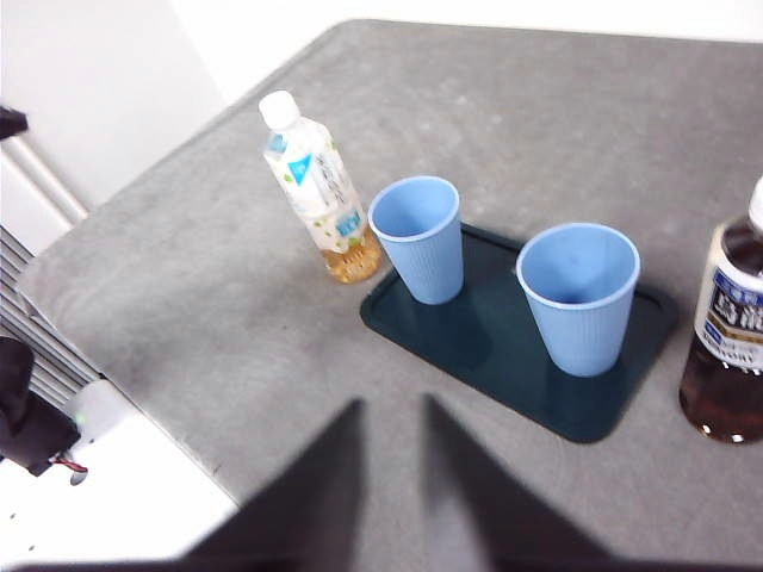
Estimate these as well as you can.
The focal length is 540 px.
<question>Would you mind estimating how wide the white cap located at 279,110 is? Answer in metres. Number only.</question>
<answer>0.031</answer>
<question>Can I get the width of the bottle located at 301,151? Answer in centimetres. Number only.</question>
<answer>6.1</answer>
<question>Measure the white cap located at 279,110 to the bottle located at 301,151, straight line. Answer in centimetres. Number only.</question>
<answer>3.9</answer>
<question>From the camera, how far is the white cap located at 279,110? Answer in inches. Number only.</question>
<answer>18.6</answer>
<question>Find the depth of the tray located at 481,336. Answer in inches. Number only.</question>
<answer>19.6</answer>
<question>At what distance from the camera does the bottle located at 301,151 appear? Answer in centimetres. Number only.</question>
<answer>48.4</answer>
